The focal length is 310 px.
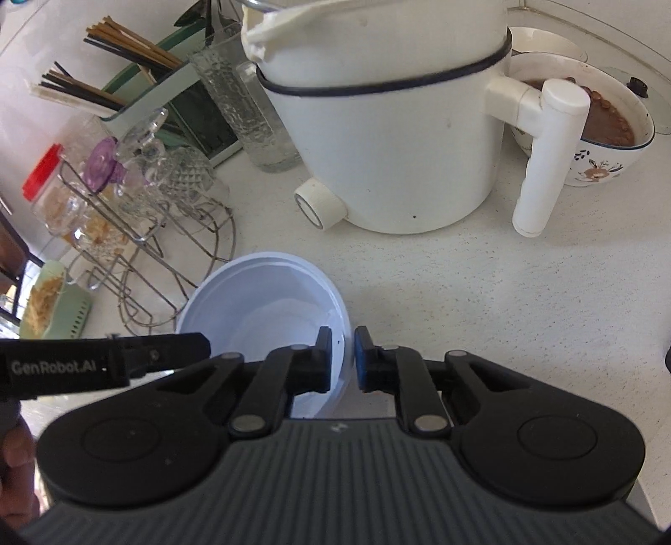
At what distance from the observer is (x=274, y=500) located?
1.40 inches

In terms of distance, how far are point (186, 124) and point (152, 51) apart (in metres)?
0.102

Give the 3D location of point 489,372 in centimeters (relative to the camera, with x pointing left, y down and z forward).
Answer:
(-4.2, 3.3, 7.6)

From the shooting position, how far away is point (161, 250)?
0.997ft

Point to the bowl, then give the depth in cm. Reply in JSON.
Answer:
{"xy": [269, 310], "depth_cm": 19.3}

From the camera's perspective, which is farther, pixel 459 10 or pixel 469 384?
pixel 459 10

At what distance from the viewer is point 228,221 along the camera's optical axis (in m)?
0.294

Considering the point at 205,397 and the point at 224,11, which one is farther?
the point at 224,11

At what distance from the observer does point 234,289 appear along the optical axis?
0.605 ft

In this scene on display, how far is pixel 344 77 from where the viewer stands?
0.122m

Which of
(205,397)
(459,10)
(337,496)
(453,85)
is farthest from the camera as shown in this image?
(453,85)

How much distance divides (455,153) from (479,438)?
0.154m

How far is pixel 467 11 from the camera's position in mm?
93

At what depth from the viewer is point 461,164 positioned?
172mm

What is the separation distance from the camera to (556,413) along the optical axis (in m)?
0.049

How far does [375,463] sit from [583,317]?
198 millimetres

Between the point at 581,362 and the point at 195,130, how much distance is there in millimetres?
426

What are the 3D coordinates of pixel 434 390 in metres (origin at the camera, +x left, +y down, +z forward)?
(-0.023, 0.033, 0.068)
